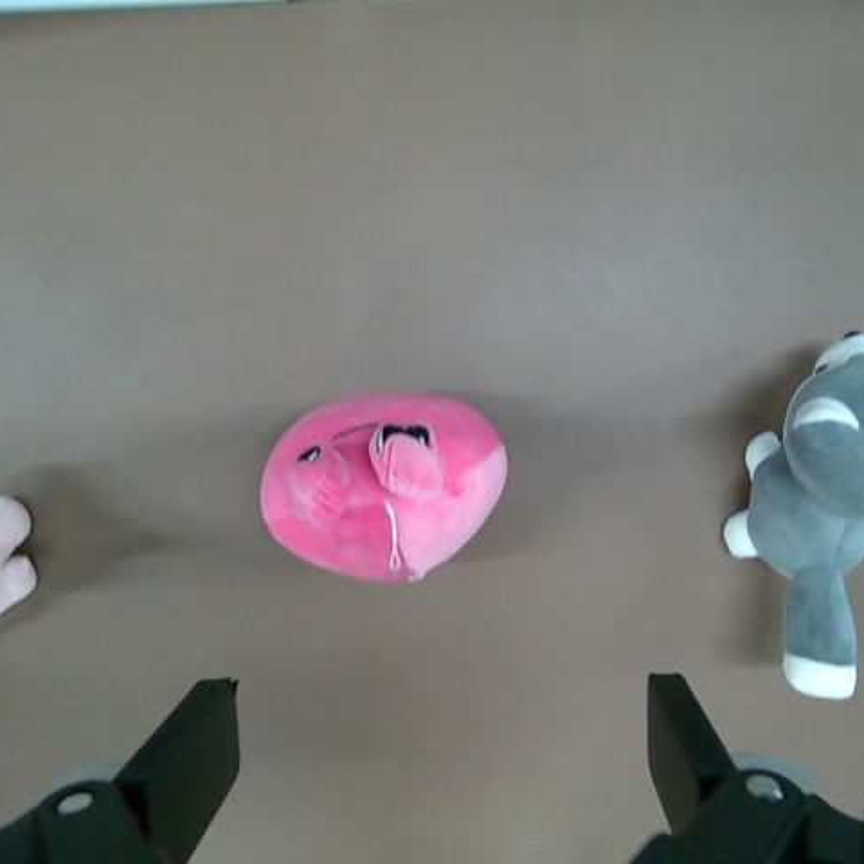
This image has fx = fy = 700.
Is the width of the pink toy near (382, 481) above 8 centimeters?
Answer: Yes.
